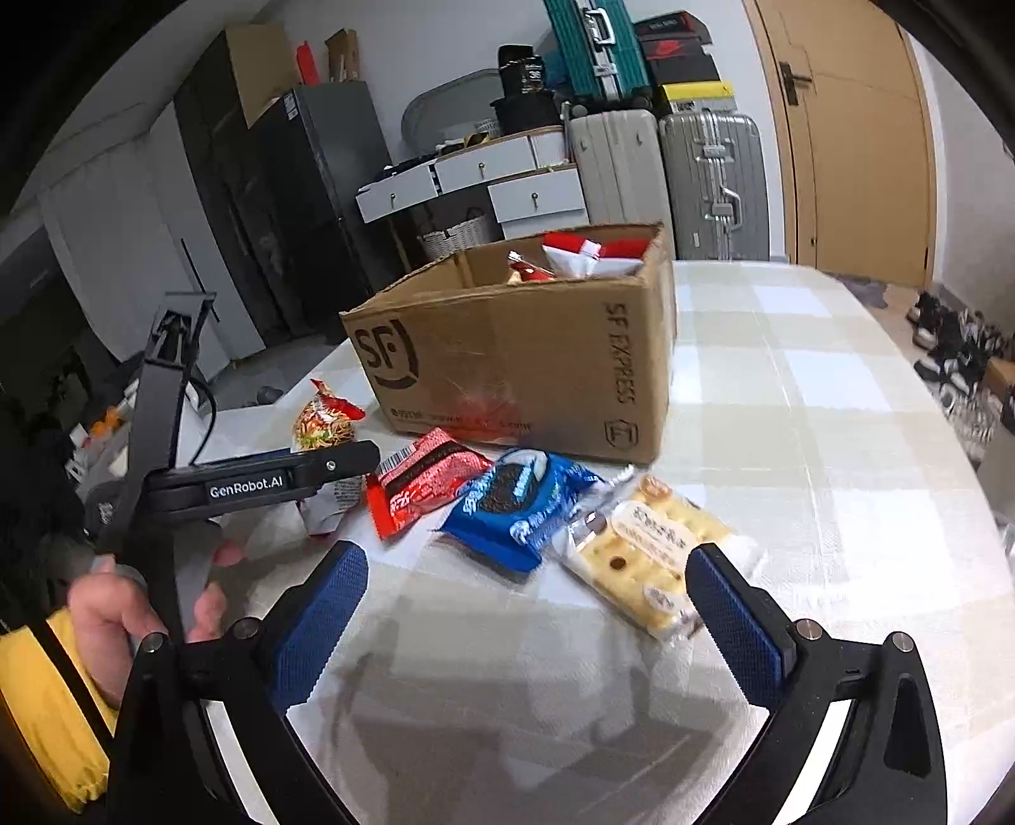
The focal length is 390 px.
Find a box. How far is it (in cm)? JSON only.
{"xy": [526, 368], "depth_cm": 19.2}
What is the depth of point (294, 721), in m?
0.14
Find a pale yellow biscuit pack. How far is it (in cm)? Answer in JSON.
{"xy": [653, 551], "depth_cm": 16.6}
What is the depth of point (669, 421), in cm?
24.6
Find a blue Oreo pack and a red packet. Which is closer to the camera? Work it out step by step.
Blue Oreo pack: pixel (521, 501), depth ≈ 19.5 cm
Red packet: pixel (424, 481), depth ≈ 21.7 cm
Depths: 19.5 < 21.7
Closer: blue Oreo pack
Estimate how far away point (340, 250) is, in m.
1.59
